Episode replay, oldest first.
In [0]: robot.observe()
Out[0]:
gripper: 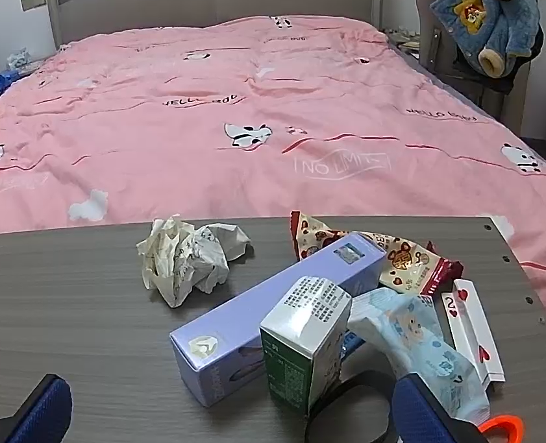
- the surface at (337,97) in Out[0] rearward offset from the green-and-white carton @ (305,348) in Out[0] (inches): 27
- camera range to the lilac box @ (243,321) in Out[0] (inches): 9
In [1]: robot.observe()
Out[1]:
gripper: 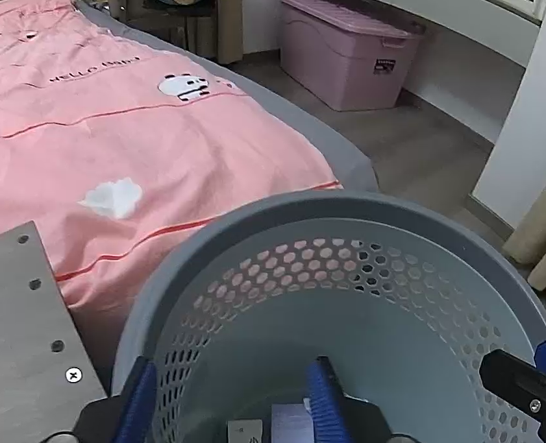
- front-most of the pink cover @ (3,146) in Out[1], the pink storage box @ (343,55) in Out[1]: pink cover
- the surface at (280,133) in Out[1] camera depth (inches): 23
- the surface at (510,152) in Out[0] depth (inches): 29
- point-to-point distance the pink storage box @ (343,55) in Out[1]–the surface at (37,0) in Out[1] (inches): 53
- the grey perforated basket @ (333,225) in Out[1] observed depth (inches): 11
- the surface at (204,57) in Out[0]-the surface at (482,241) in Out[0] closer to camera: surface at (482,241) in Out[0]
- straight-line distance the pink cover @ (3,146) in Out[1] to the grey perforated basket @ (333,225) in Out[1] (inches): 16
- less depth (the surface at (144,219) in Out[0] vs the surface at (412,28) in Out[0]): surface at (144,219) in Out[0]
